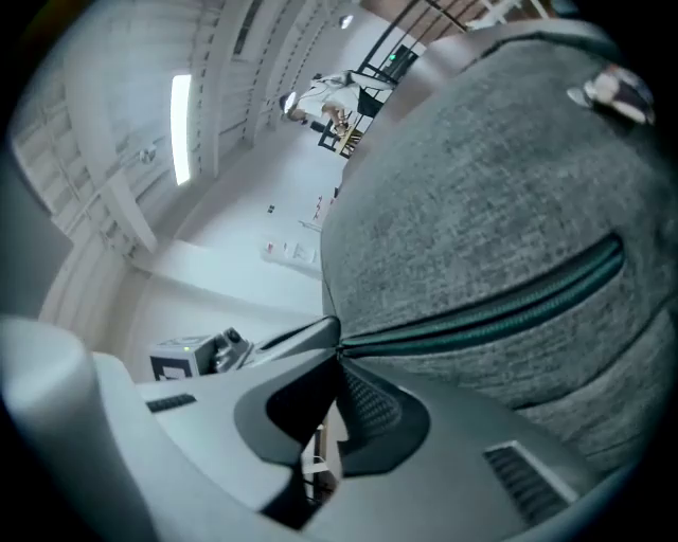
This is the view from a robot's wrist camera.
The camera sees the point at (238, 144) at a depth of 10.2 ft.
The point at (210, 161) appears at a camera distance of 7.0 ft.
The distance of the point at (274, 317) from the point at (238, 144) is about 14.2 ft.
